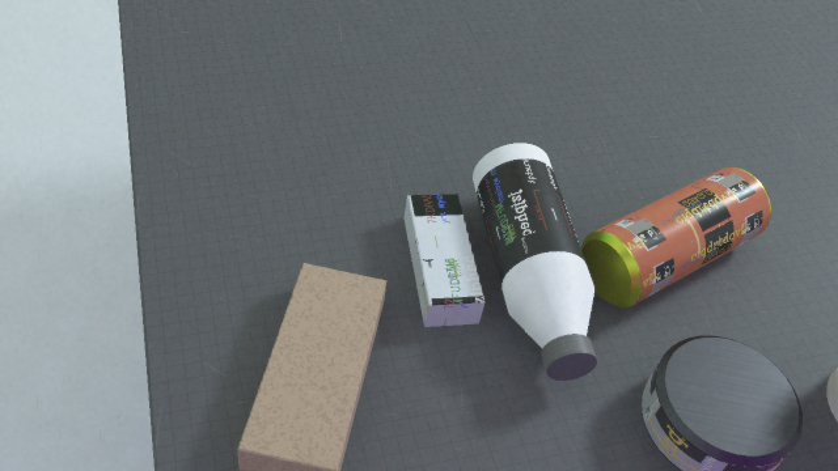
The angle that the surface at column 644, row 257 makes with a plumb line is 59 degrees.
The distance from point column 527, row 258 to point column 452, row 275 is 4.9 centimeters.
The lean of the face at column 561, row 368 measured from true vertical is 0 degrees.
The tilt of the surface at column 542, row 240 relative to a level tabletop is 11 degrees.
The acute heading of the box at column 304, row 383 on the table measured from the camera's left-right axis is 80 degrees.
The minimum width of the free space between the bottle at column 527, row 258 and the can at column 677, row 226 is 0.5 centimeters.
